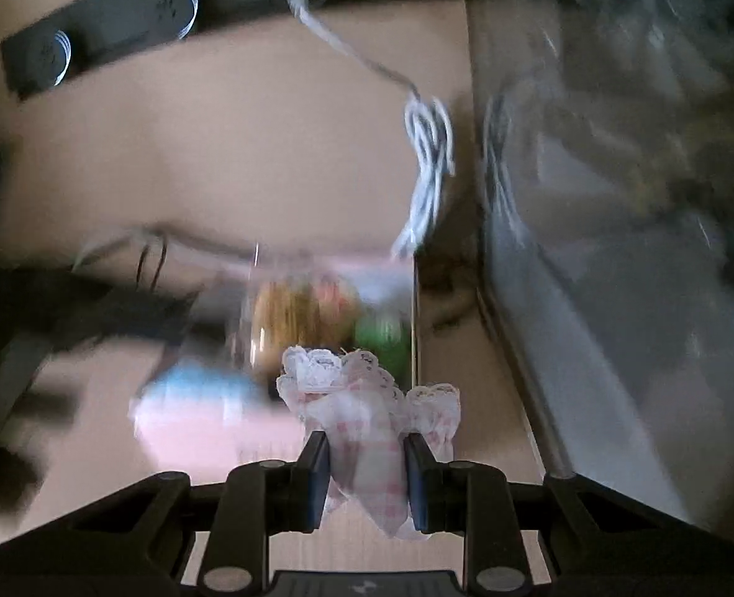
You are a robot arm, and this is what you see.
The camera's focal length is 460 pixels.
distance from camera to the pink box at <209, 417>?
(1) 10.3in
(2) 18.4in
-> 1
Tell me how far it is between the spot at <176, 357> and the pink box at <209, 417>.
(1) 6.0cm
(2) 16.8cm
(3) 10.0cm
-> 3
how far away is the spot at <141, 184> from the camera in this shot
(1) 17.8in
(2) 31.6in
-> 1
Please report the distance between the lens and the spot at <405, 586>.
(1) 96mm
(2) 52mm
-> 2
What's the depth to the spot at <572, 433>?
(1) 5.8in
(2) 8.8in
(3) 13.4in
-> 2
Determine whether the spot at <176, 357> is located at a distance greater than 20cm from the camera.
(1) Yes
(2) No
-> 1
